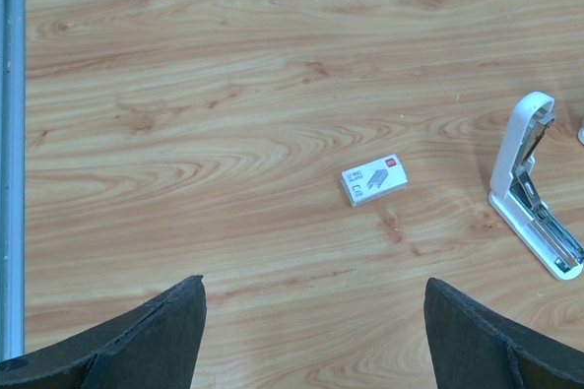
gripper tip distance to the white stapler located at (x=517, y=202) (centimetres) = 29.0
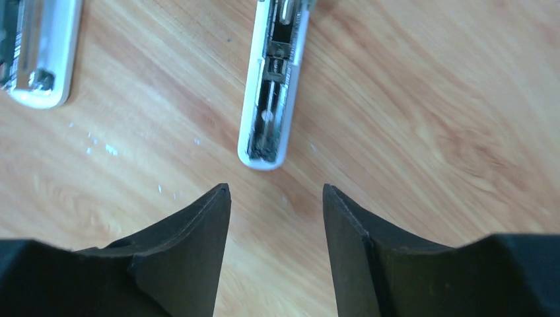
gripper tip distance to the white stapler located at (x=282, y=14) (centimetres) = 8.9
